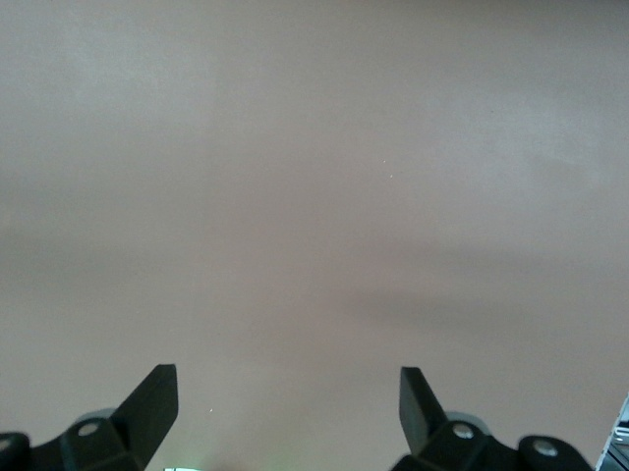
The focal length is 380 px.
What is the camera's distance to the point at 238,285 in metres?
0.579

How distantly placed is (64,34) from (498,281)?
70.4cm

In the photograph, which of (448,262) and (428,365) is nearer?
(448,262)

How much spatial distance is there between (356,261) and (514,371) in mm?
333

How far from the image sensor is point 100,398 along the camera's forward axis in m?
0.615

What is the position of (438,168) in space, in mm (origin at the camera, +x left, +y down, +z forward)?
(-176, -100, 549)

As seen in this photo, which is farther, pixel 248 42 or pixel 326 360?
pixel 326 360

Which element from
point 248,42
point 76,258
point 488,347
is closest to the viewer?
point 248,42

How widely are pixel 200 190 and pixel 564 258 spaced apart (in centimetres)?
56.3

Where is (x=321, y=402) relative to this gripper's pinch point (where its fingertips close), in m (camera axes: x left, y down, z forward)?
(-0.019, 0.216, 0.466)

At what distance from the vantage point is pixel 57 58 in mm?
496

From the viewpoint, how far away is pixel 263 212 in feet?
1.820

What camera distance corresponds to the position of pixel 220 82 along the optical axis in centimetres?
51.2

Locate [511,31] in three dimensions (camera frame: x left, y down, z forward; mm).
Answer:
(-263, -277, 508)

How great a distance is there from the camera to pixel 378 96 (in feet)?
1.717

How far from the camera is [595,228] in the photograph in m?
0.577

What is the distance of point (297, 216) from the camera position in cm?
55.7

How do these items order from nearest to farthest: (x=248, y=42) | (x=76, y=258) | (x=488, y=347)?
(x=248, y=42) < (x=76, y=258) < (x=488, y=347)

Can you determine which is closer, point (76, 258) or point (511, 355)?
point (76, 258)

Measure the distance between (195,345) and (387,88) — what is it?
0.481 metres

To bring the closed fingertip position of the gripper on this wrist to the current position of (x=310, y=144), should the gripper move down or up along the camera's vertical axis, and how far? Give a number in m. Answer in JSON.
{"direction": "up", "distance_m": 0.190}

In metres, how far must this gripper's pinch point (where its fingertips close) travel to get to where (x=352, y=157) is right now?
0.420

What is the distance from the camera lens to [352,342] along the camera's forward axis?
606 millimetres

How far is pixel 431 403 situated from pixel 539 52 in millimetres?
568

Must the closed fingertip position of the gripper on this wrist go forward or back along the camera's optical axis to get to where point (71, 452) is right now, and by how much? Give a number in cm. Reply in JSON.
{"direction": "back", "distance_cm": 6.6}

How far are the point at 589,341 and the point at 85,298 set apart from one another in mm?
808

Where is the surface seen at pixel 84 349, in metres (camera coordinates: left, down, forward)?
(0.367, 0.178, 0.594)
